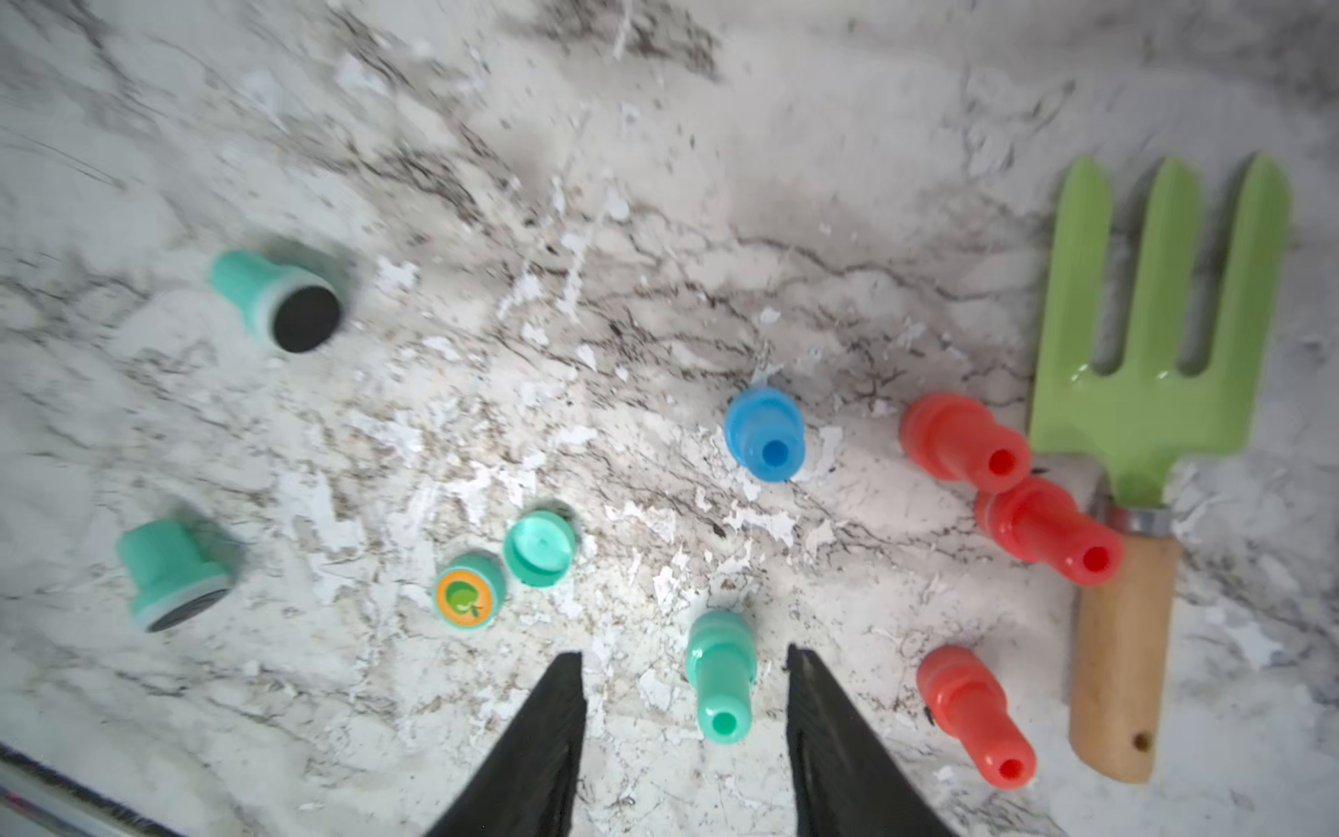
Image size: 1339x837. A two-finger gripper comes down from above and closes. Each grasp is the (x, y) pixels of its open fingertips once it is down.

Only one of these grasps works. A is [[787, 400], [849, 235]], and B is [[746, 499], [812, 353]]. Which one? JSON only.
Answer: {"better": "B", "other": "finger_hits_object"}

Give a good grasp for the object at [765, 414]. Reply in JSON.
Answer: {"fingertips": [[697, 459], [820, 381]]}

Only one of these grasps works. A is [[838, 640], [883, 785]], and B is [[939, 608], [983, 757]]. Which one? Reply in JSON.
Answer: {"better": "B", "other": "misses"}

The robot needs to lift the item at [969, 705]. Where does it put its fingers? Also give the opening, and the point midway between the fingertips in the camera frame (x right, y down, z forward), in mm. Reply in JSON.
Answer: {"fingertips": [[902, 697], [1013, 679]], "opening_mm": 40, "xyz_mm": [105, 94, 173]}

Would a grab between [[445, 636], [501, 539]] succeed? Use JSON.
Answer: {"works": false, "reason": "blocked"}

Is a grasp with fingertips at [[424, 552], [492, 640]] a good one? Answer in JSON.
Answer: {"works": true}

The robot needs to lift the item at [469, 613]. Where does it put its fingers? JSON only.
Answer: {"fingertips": [[424, 548], [519, 629]]}

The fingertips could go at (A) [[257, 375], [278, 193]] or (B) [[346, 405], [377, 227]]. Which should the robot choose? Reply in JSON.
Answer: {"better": "A", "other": "slips"}

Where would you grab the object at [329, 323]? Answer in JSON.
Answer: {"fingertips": [[206, 211], [368, 372]]}

